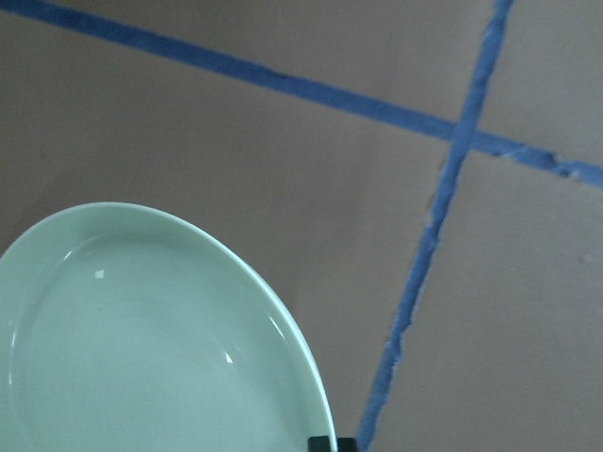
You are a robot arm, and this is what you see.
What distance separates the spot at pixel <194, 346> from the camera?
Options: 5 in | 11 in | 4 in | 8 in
8 in

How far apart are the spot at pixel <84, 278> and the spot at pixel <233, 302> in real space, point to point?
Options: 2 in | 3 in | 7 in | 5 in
3 in

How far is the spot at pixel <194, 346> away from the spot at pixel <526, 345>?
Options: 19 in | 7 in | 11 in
7 in

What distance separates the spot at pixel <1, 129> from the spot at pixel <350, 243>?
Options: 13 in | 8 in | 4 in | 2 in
8 in

